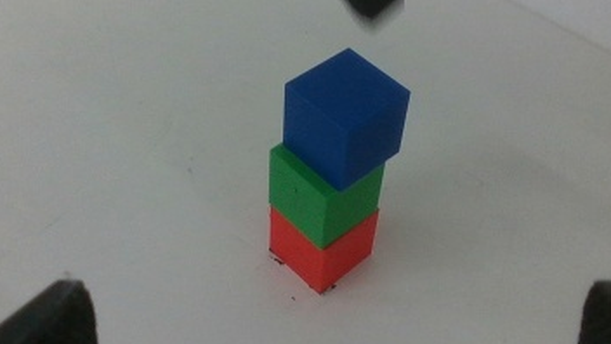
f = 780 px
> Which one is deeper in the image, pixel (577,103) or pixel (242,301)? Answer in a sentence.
Between pixel (577,103) and pixel (242,301), the one that lies farther from the camera is pixel (577,103).
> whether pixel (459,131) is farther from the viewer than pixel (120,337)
Yes.
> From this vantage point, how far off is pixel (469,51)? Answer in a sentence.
Pixel (469,51) has a depth from the camera of 68.5 cm.
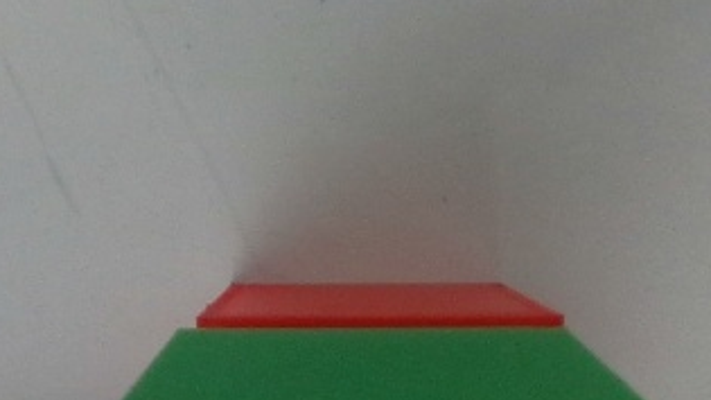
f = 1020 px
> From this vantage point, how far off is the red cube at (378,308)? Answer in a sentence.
The red cube at (378,308) has a depth from the camera of 16.9 cm.
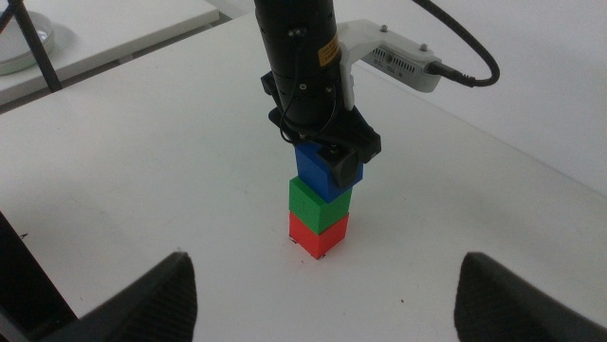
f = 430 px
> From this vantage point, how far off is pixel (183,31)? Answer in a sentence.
Pixel (183,31) has a depth from the camera of 88.7 cm.
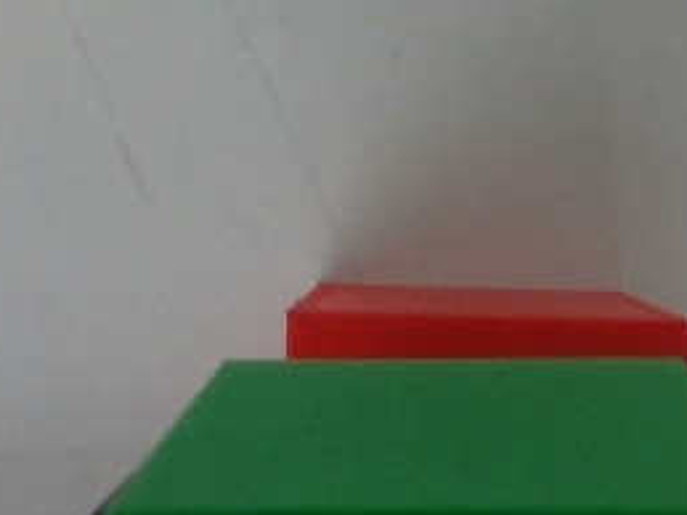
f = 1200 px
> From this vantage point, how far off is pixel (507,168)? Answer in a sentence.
Pixel (507,168) has a depth from the camera of 19.4 cm.
